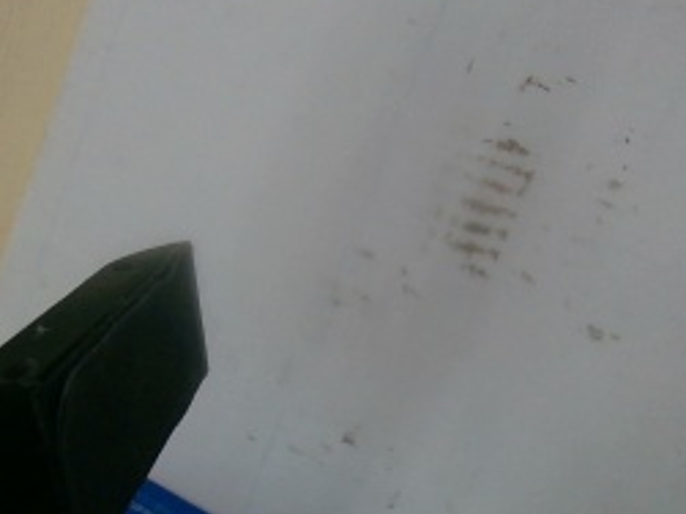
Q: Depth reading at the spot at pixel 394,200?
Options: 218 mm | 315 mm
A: 315 mm
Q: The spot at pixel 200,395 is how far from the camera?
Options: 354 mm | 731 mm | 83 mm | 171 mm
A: 354 mm
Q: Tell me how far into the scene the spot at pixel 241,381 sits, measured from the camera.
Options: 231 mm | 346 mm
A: 346 mm
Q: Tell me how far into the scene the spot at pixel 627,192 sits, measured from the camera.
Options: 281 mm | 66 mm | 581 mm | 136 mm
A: 281 mm
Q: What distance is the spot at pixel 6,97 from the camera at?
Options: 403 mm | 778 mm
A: 403 mm
